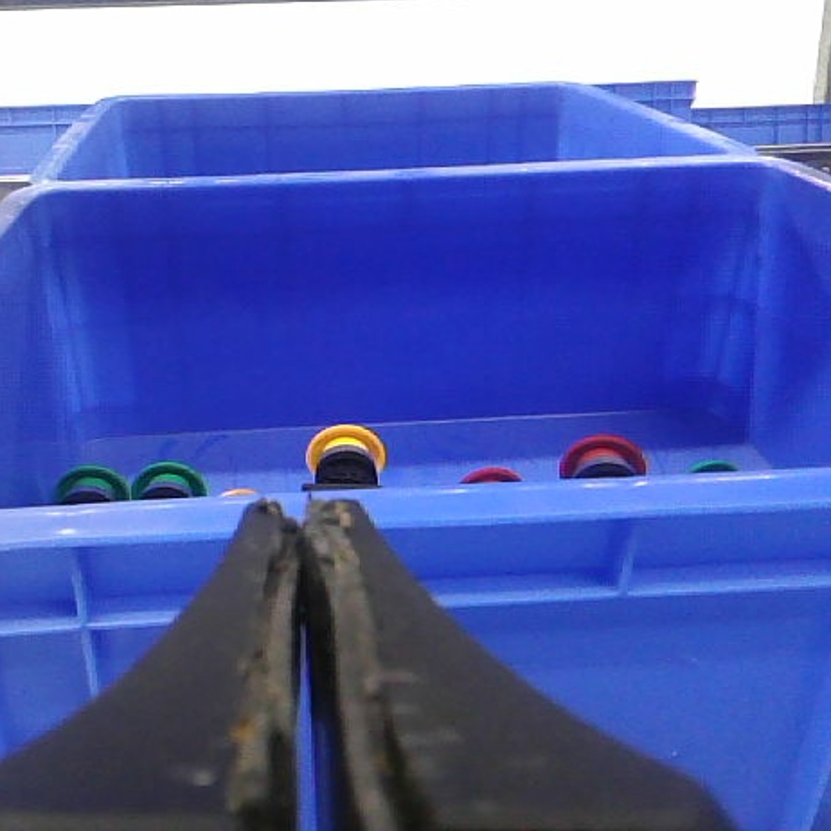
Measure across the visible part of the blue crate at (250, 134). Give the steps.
True size ~ 43.3 cm
Edges: (58, 140), (675, 119)
Size in the image = sqrt((675 - 58)**2 + (140 - 119)**2) = 617 px
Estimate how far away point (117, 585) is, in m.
0.214
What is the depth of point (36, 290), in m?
0.462
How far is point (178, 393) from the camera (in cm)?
53.4
